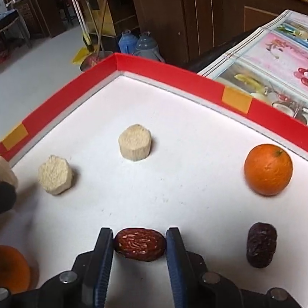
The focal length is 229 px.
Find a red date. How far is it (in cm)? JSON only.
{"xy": [139, 243], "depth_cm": 11.6}
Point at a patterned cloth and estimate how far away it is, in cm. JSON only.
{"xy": [293, 56], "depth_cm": 23.6}
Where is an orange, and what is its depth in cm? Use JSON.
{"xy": [268, 169], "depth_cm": 11.9}
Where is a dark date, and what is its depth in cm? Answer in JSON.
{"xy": [262, 244], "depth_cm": 10.8}
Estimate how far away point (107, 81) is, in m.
0.226
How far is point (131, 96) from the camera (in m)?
0.209
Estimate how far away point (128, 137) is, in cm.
16.1
